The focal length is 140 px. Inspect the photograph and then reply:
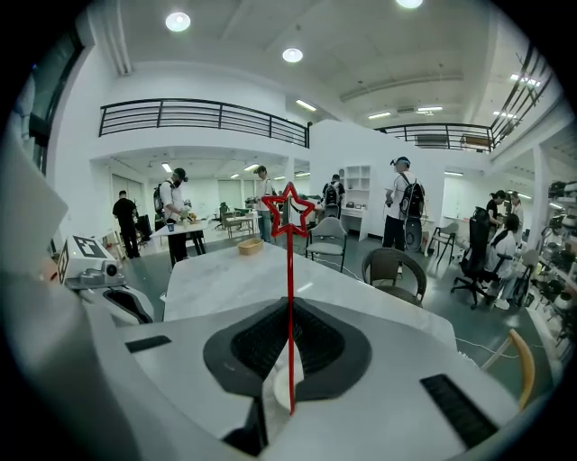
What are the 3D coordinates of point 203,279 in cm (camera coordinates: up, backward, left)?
(-21.5, -53.9, 39.5)

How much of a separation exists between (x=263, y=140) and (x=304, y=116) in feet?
11.124

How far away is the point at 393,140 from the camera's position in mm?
2397

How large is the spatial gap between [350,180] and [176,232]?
3885mm

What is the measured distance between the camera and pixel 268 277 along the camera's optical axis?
0.580 meters

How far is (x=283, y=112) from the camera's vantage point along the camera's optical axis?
3.840 m

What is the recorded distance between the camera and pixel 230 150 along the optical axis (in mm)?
3149

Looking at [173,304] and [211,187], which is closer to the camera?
[173,304]

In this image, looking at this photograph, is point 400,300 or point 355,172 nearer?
point 400,300

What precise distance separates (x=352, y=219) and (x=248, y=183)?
4694mm

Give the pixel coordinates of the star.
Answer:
(289,213)

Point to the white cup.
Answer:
[283,389]

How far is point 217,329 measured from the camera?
31.2 cm

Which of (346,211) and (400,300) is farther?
(346,211)

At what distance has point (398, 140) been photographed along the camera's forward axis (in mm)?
2313

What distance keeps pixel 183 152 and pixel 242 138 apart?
162.8cm

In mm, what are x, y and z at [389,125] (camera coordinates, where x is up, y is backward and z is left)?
(5498, -4988, -5113)

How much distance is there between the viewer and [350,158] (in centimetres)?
329.4

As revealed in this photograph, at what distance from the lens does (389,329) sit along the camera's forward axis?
29.2 cm
